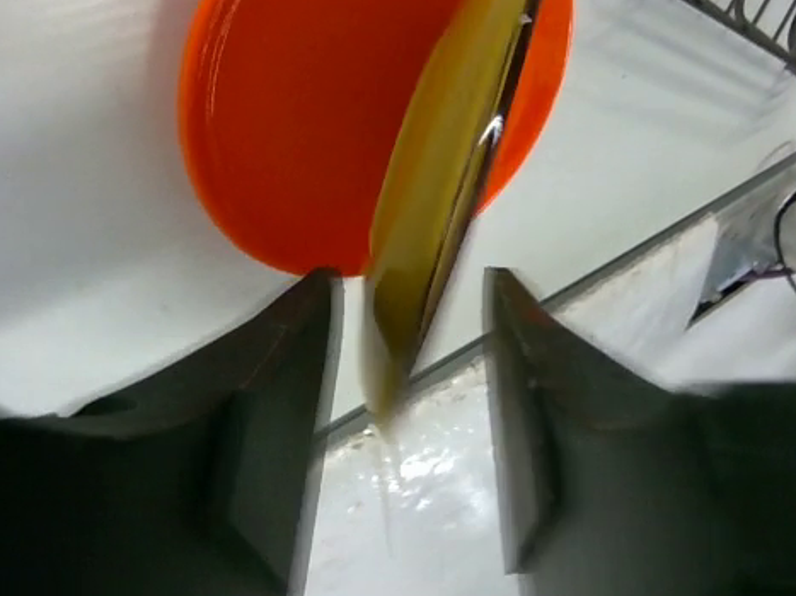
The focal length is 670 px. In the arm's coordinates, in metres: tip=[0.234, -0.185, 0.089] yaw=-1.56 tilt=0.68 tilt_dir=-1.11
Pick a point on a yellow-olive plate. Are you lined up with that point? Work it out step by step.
Yellow-olive plate: pixel (455, 131)
Going straight down, the gripper lands at: (408, 281)
Error right in the image ≈ 0.015 m
Error up in the image ≈ 0.032 m
Image right, in the arm's axes = (cos(yaw), sin(yaw)) = (cos(-1.56), sin(-1.56)) = (0.011, -1.000)
Image up, in the arm's axes = (-sin(yaw), cos(yaw)) = (1.000, 0.011)
Move = error right × image right + error up × image up = 0.015 × (0.011, -1.000) + 0.032 × (1.000, 0.011) = (0.032, -0.015) m
Target = tip + move = (0.234, -0.185) + (0.032, -0.015) = (0.266, -0.200) m
Distance to move = √(0.032² + (-0.015)²) = 0.035 m
Lined up (within 0.02 m)? 0.035 ≥ 0.02, so no
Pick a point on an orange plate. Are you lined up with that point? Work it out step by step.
Orange plate: pixel (312, 46)
Going straight down, the gripper lands at: (408, 281)
Error right in the image ≈ 0.023 m (as if seen from straight overhead; perspective puts the point's pixel left of the landing spot)
Error up in the image ≈ 0.024 m
Image right, in the arm's axes = (cos(yaw), sin(yaw)) = (cos(-1.56), sin(-1.56)) = (0.011, -1.000)
Image up, in the arm's axes = (-sin(yaw), cos(yaw)) = (1.000, 0.011)
Move = error right × image right + error up × image up = 0.023 × (0.011, -1.000) + 0.024 × (1.000, 0.011) = (0.024, -0.023) m
Target = tip + move = (0.234, -0.185) + (0.024, -0.023) = (0.258, -0.208) m
Distance to move = √(0.024² + (-0.023)²) = 0.033 m
Lined up (within 0.02 m)? 0.033 ≥ 0.02, so no
